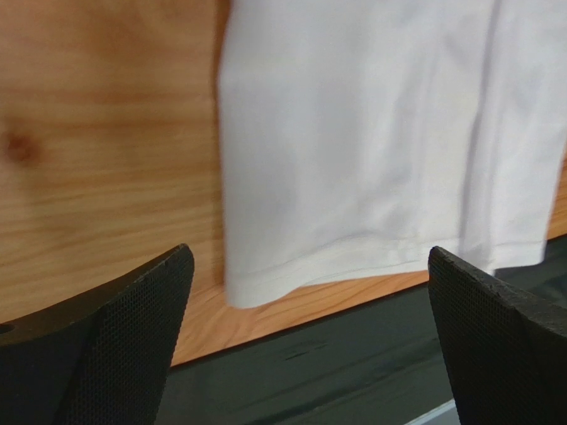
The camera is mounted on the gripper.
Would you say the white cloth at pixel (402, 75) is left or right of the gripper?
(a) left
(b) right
(b) right
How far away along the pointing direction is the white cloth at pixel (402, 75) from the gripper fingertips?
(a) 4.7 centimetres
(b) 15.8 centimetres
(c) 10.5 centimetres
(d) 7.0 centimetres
(c) 10.5 centimetres
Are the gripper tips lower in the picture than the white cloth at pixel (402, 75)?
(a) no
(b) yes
(b) yes
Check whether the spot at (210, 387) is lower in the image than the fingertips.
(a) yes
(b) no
(a) yes
